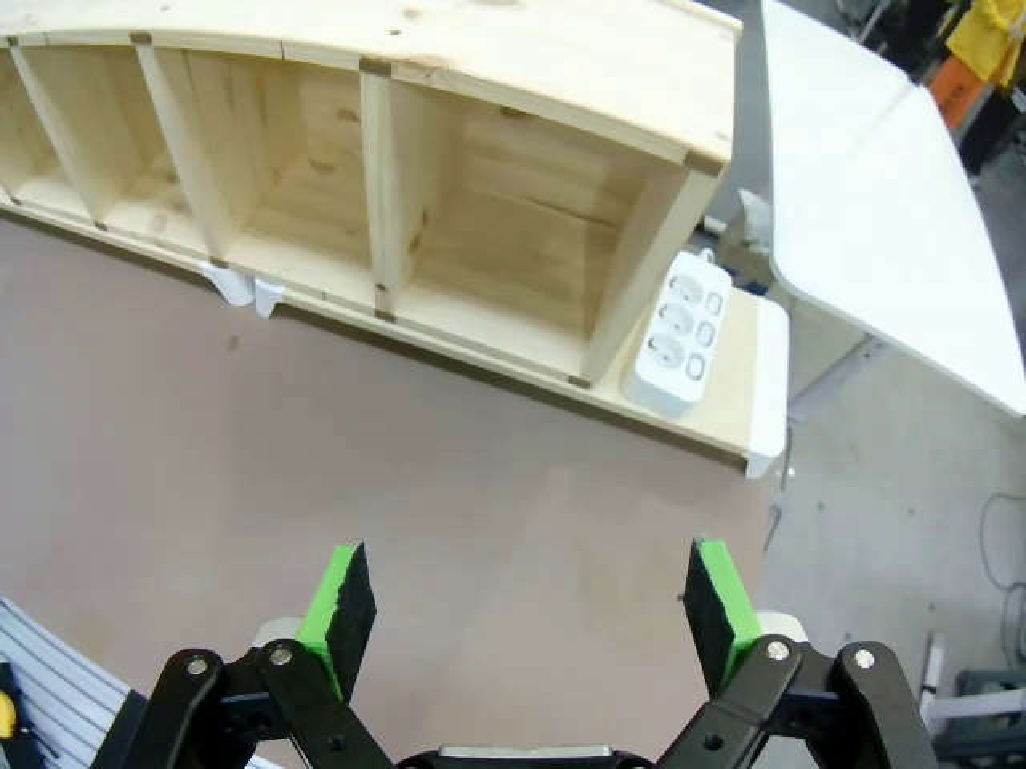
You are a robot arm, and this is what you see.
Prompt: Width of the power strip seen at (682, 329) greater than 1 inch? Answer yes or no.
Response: yes

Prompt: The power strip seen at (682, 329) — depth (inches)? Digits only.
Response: 21.3

